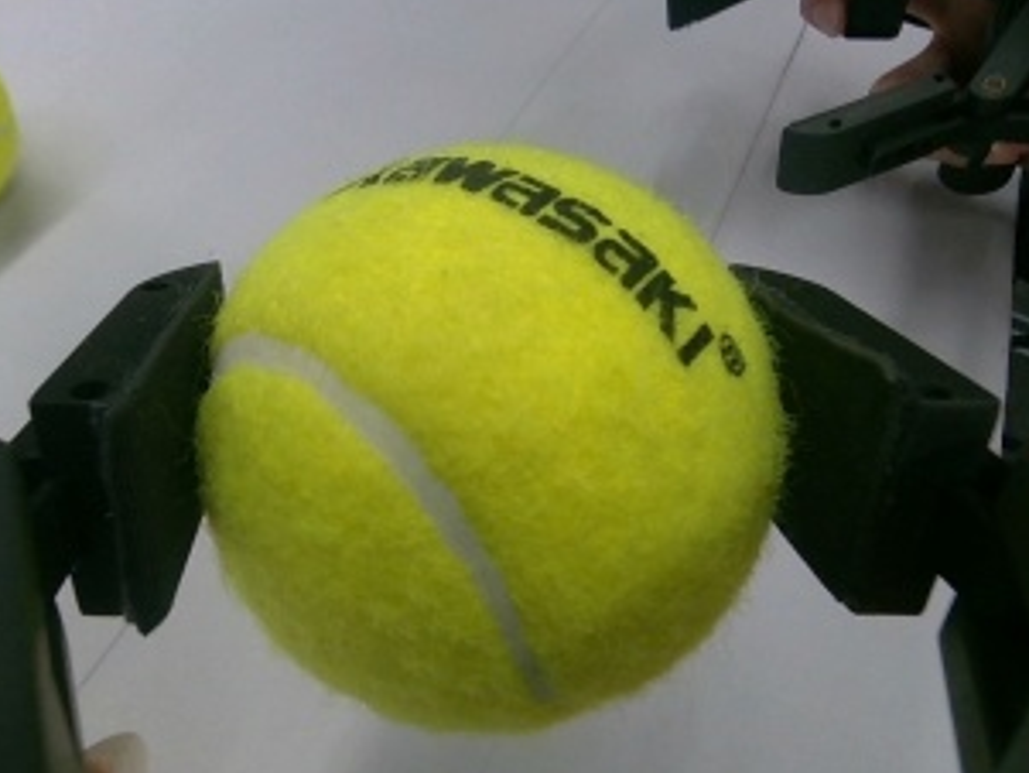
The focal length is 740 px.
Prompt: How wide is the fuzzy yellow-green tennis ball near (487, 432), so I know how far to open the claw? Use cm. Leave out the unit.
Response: 5.5

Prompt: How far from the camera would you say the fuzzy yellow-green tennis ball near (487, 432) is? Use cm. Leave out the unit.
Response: 5.5

